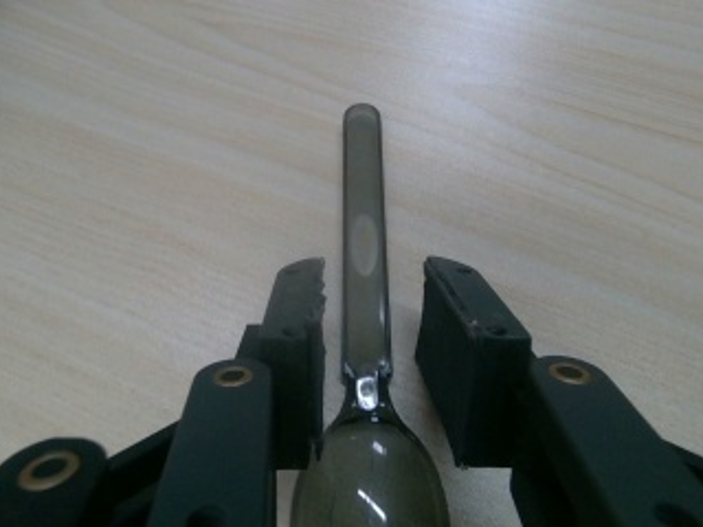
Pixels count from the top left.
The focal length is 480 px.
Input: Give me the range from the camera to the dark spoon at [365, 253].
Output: 0.108 metres
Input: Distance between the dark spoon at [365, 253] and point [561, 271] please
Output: 0.059 metres
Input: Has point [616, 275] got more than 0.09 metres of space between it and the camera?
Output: yes
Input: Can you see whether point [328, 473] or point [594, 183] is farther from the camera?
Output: point [594, 183]
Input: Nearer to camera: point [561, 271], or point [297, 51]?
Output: point [561, 271]
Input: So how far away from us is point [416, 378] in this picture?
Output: 0.095 metres
